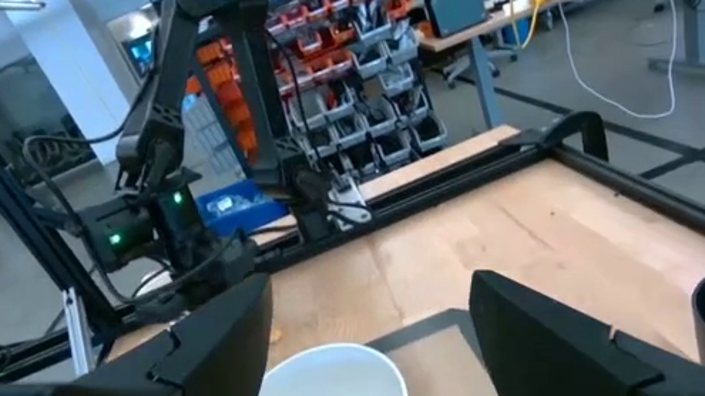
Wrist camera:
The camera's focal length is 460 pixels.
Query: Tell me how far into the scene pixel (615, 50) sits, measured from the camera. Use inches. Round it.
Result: 138 inches
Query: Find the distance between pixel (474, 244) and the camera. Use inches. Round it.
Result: 23 inches
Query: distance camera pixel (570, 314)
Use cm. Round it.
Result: 8 centimeters
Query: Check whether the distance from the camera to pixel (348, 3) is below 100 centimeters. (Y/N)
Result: N
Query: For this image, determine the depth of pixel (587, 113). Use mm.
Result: 702 millimeters
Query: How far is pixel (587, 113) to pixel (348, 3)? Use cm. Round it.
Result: 162 centimeters
